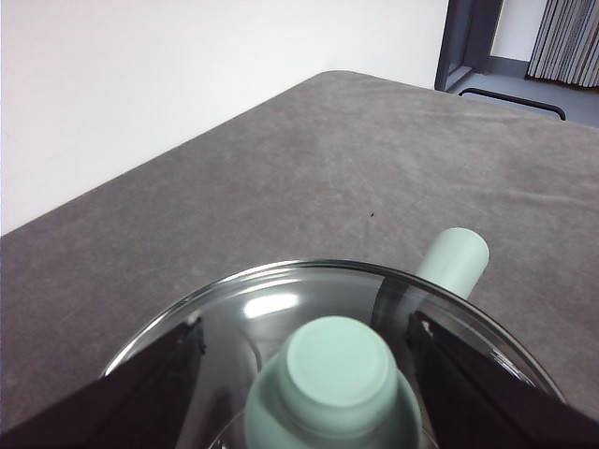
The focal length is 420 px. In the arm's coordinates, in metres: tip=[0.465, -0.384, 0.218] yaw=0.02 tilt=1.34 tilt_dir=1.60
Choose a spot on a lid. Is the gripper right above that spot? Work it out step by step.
Lid: pixel (281, 310)
Where the gripper would land: (310, 327)
Offset right in the image ≈ -0.015 m
Offset up in the image ≈ 0.051 m
Image right, in the arm's axes = (cos(yaw), sin(yaw)) = (cos(0.02), sin(0.02)) = (1.000, 0.020)
Image up, in the arm's axes = (-sin(yaw), cos(yaw)) = (-0.020, 1.000)
Move = offset right × image right + offset up × image up = -0.015 × (1.000, 0.020) + 0.051 × (-0.020, 1.000) = (-0.016, 0.051) m
Goal = tip + move = (0.465, -0.384) + (-0.016, 0.051) = (0.449, -0.333) m
Distance to move = √((-0.016)² + 0.051²) = 0.053 m
Lined up (within 0.02 m)? 0.053 ≥ 0.02, so no
